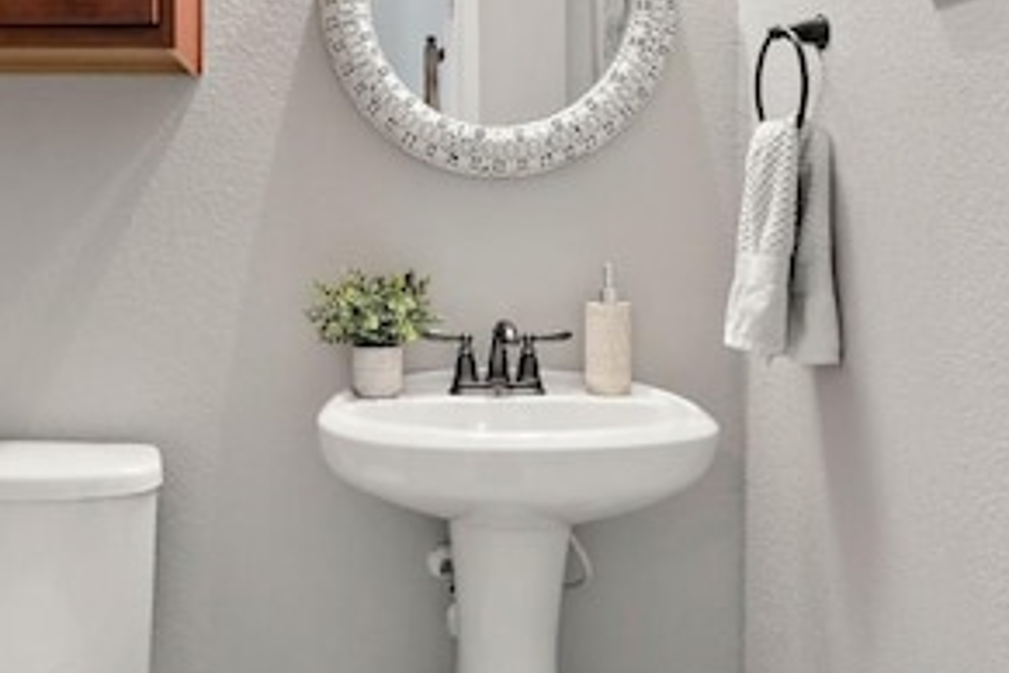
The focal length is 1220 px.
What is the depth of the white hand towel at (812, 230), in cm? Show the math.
Endpoints: (814, 123), (814, 367)
Physical size ≈ 32.8 cm
Apparent size = 367 − 123 = 244 px
Depth = focal length × physical size / apparent size = 1220 × 32.8 / 244 = 164.0 cm
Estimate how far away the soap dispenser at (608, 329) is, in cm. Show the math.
Endpoints: (608, 262), (607, 396)
Physical size ≈ 21.2 cm
Apparent size = √((608 − 607)² + (396 − 262)²) = 134 px
Depth = focal length × physical size / apparent size = 1220 × 21.2 / 134 = 193.0 cm
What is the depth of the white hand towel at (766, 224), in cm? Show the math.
Endpoints: (777, 117), (756, 358)
Physical size ≈ 32.6 cm
Apparent size = √((777 − 756)² + (358 − 117)²) = 242 px
Depth = focal length × physical size / apparent size = 1220 × 32.6 / 242 = 164.3 cm
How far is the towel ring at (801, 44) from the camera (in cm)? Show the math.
Endpoints: (796, 21), (765, 121)
Physical size ≈ 14.6 cm
Apparent size = √((796 − 765)² + (121 − 21)²) = 105 px
Depth = focal length × physical size / apparent size = 1220 × 14.6 / 105 = 169.6 cm
